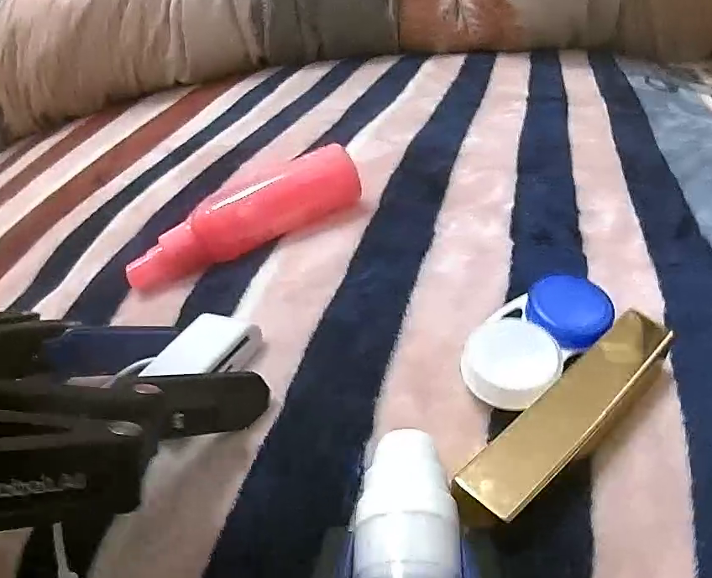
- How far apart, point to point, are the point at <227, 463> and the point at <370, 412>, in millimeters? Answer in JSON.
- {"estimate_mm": 48}
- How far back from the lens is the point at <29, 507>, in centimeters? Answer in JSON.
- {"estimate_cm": 8.4}
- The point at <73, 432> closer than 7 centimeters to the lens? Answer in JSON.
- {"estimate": false}
